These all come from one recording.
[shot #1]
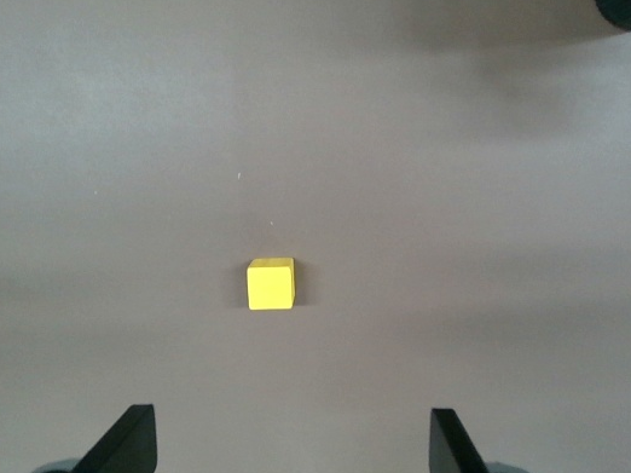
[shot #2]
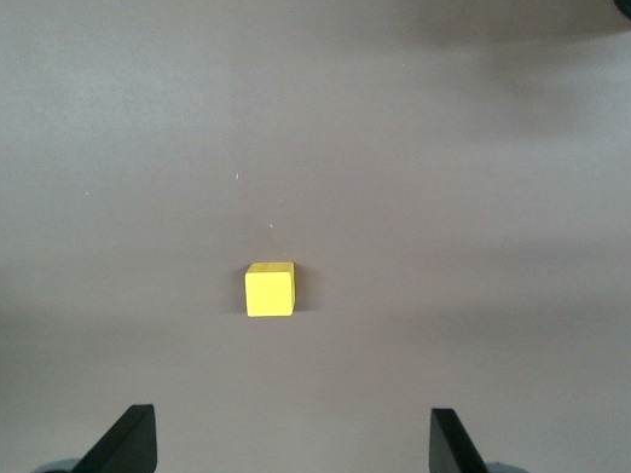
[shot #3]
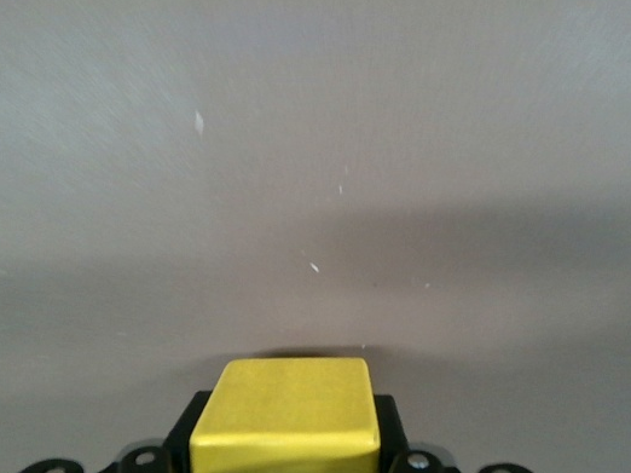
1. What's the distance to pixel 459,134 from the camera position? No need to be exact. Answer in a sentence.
It's roughly 7 inches from the lens.
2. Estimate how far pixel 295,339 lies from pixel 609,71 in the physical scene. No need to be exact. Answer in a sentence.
It's about 6 inches.
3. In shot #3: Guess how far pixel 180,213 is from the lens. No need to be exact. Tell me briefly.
About 7 inches.
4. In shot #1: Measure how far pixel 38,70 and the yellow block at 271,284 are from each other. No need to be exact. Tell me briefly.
Around 14 inches.
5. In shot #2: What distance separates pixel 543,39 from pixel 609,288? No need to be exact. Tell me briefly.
Looks like 12 inches.
